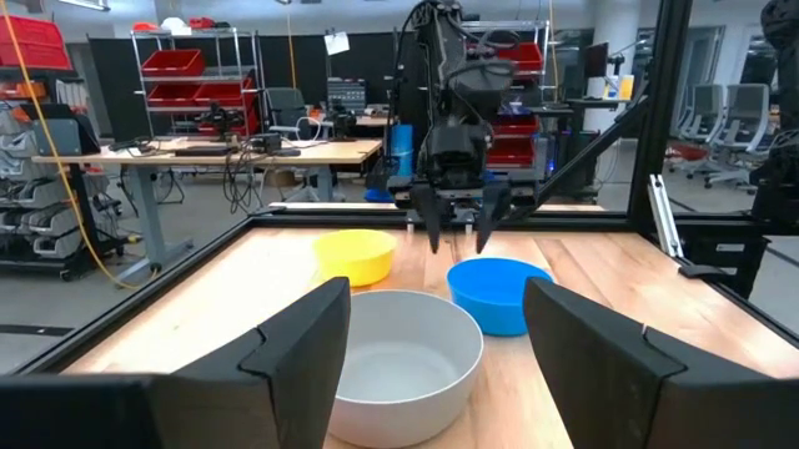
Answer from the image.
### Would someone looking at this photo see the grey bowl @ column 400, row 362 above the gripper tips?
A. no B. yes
A

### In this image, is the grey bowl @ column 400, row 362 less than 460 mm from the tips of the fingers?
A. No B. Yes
B

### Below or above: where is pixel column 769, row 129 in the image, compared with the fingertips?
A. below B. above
B

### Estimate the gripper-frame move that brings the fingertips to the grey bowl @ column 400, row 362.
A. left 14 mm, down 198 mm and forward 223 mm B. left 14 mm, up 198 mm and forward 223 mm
A

